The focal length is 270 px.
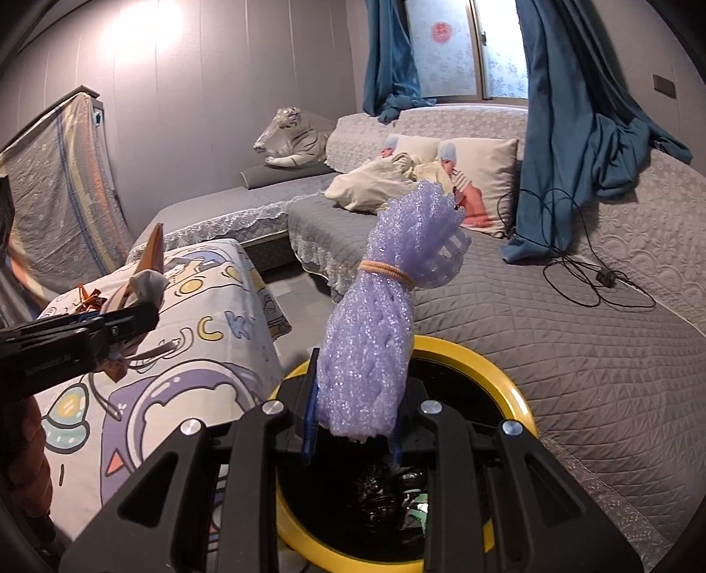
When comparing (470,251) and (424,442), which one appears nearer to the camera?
(424,442)

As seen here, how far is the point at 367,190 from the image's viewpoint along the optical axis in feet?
3.282

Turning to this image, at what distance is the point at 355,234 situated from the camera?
887 millimetres

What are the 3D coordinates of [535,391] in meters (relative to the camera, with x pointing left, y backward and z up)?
(-0.318, -0.371, -0.184)

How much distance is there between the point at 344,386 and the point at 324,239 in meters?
0.961

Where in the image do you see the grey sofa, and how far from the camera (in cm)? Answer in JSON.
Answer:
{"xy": [575, 344], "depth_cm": 38.1}

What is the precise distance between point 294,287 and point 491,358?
115.2 cm

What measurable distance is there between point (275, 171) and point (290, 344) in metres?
1.431

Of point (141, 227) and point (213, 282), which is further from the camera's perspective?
point (141, 227)

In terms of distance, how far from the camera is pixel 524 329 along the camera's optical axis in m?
0.440

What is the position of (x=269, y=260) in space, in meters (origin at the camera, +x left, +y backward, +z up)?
(0.471, -1.493, 0.150)

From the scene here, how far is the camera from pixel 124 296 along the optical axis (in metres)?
0.131

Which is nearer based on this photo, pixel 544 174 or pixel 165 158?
pixel 544 174

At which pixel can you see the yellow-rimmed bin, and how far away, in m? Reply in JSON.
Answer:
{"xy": [499, 375], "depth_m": 0.254}

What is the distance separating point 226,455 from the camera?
0.208 ft

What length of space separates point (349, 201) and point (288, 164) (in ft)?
3.755

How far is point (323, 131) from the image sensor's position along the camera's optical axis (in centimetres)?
200.9

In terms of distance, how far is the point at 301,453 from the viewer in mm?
65

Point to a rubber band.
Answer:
[388,273]

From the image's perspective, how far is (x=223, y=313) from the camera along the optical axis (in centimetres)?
37.5
